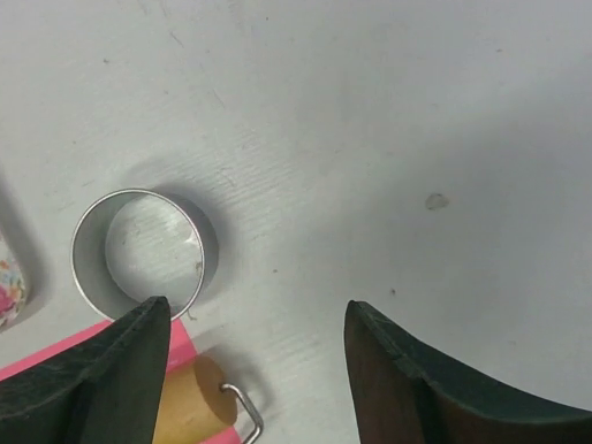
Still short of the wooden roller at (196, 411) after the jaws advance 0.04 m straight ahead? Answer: no
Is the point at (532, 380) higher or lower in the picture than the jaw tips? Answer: lower
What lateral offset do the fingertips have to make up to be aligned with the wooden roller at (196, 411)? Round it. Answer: left by 3 cm
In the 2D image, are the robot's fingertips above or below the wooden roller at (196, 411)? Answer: above
